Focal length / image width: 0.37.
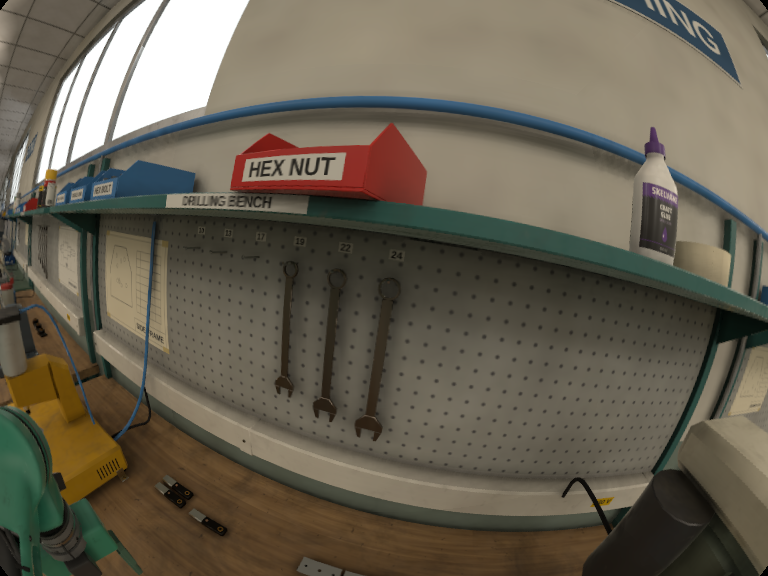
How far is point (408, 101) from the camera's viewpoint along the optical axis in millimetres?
384

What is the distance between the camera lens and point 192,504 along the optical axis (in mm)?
423

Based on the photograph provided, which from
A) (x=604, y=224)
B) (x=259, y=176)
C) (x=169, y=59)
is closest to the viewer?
(x=259, y=176)

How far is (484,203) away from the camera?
421 mm

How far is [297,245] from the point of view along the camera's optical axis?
1.559 feet

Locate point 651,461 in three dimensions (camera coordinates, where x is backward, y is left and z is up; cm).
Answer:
(-37.7, -64.8, -42.0)

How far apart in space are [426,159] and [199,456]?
909mm

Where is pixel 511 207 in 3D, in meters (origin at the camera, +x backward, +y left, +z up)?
(-0.413, -0.204, 0.129)

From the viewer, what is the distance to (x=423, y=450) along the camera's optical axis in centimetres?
48.0

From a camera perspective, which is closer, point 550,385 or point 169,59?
point 550,385

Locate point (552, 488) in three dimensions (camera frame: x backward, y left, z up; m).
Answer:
(-0.410, -0.344, -0.409)

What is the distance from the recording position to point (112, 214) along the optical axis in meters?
0.607

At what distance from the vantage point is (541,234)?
0.208 m

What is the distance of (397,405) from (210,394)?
0.466m

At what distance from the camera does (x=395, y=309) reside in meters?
0.456

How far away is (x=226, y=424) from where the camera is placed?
52.3 cm

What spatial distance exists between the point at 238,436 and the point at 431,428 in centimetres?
41.9

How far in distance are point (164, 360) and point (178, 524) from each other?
43.5 centimetres

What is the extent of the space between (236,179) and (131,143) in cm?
74.0

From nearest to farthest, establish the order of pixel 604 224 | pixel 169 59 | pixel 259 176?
pixel 259 176 < pixel 604 224 < pixel 169 59

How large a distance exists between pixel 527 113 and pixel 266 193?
435mm

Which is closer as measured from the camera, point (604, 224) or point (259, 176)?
point (259, 176)

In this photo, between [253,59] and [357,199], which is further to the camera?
[253,59]
